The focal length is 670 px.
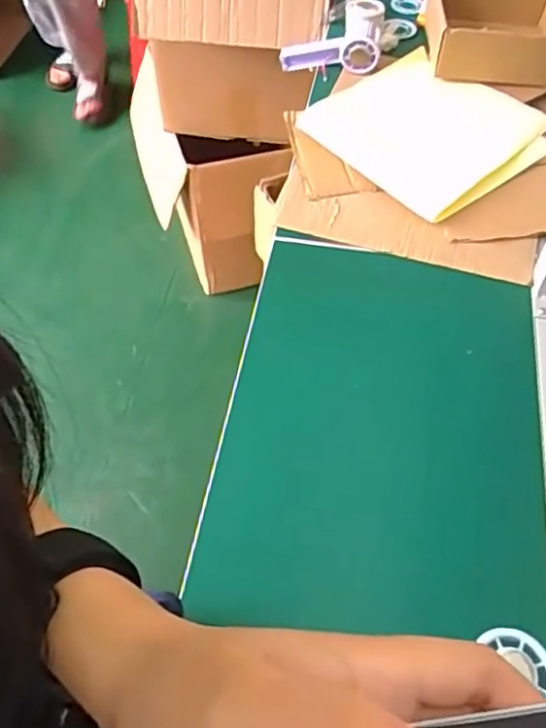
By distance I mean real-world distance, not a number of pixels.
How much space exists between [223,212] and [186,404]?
42.1 cm

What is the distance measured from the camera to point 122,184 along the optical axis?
5.948 feet

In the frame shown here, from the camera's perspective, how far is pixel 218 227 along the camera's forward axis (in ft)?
4.53

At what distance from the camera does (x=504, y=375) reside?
67.3cm

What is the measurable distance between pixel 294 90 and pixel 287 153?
126 millimetres

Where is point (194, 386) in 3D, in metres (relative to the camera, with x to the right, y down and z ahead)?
(-0.167, 0.046, 1.447)

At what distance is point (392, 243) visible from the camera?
2.465ft

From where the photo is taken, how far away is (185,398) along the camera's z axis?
1.46m

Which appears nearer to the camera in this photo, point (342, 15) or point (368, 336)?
point (368, 336)

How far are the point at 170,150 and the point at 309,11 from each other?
44.3 centimetres

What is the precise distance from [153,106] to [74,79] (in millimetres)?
748

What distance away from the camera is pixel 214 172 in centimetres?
128.6

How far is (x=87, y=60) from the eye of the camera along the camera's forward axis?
1.93m

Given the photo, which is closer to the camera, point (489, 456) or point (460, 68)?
point (489, 456)

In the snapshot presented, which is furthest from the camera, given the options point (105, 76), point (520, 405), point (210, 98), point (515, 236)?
point (105, 76)

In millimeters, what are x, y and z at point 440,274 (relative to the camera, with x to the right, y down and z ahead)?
(187, -100, 733)

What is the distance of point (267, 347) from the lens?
72.4 cm

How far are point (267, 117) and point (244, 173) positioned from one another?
6.34 inches

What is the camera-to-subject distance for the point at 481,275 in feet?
2.41

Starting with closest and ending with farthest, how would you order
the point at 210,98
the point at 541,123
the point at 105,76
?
the point at 541,123 → the point at 210,98 → the point at 105,76

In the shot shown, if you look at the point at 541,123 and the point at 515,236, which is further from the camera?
the point at 541,123

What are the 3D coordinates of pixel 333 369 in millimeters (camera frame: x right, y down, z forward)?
(65, 6, 716)

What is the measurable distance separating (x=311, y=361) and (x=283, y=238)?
153mm
